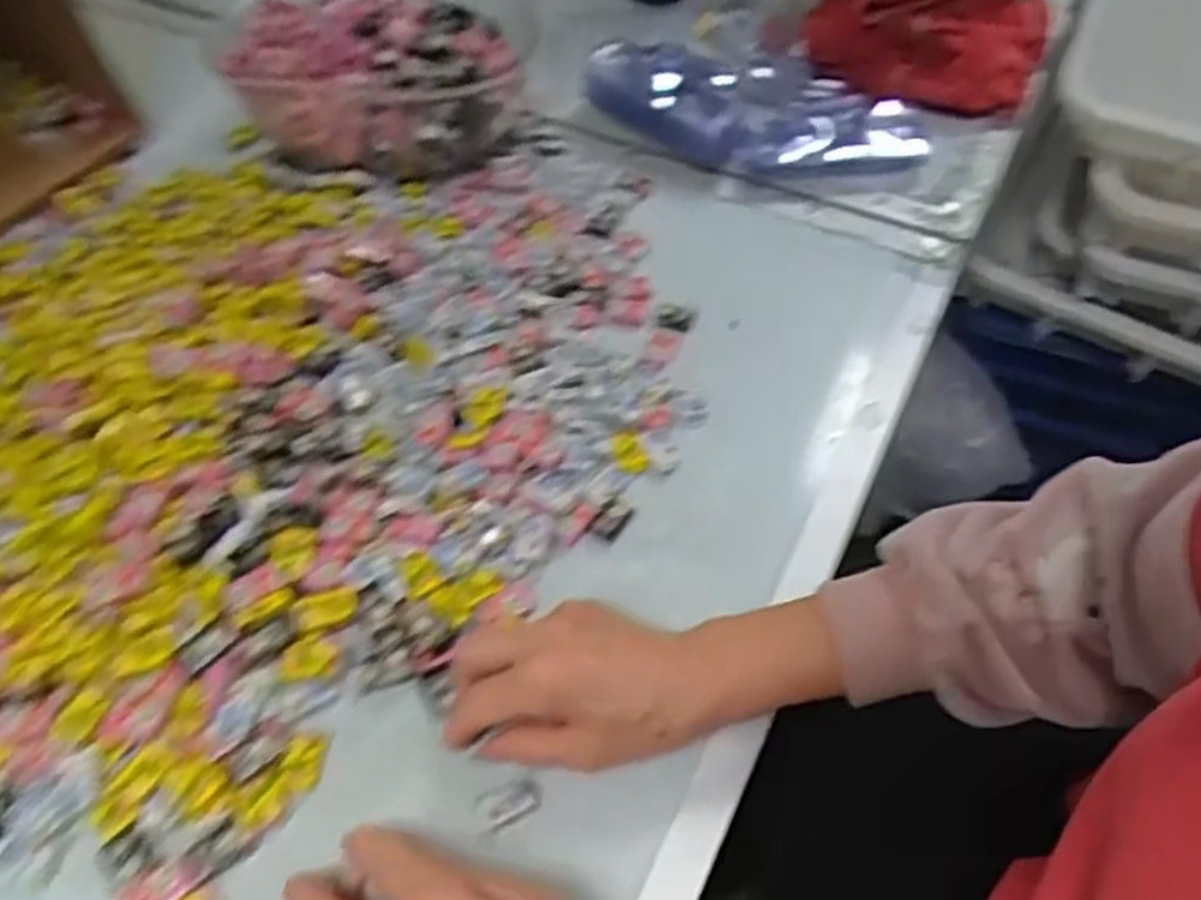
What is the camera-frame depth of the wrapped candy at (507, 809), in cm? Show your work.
Edges: (475, 820), (541, 786)
True span across the view ≈ 3.4 cm
Span in the image = √((541 − 475)² + (820 − 786)²) = 74 px
Focal length ≈ 900 px
Distance = focal length × true span / span in the image = 900 × 3.4 / 74 = 41.4 cm
